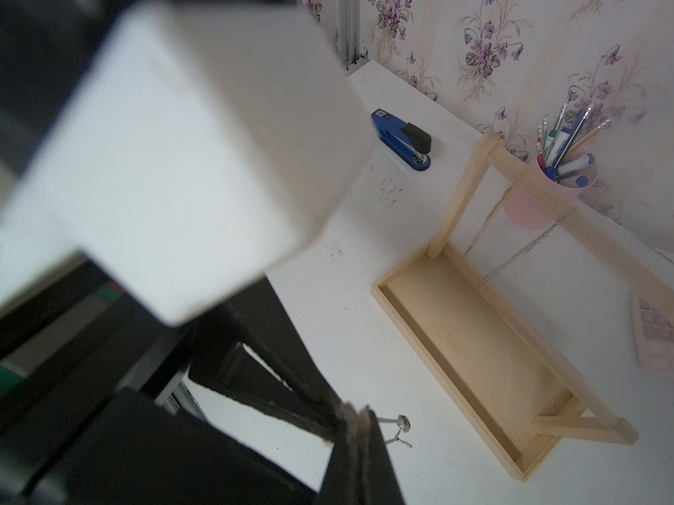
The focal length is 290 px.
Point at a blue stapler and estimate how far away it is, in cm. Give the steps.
Position in the image: (408, 140)
Endpoints: (392, 149), (413, 125)
Span in pixels = √((413 − 392)² + (149 − 125)²) = 32 px
Real span ≈ 5.9 cm
Depth = focal length × real span / span in pixels = 290 × 5.9 / 32 = 53.5 cm
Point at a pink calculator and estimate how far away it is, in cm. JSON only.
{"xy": [669, 352], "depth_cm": 43.4}
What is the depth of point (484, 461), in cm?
39.5
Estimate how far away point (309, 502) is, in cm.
8.5
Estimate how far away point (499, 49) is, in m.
0.522
